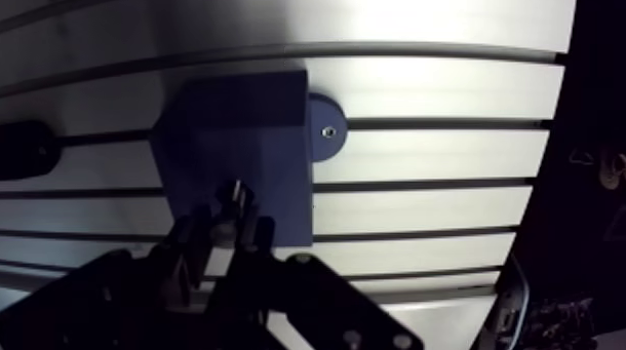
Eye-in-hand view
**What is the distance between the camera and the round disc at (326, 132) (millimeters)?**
243 millimeters

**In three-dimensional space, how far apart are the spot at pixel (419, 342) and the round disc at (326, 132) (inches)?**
6.6 inches

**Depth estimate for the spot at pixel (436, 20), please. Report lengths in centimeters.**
20.7 centimeters

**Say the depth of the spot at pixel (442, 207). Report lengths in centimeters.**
28.9 centimeters

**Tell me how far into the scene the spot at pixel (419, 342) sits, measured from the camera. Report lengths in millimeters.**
92 millimeters

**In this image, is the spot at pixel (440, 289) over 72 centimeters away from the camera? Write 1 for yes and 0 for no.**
0

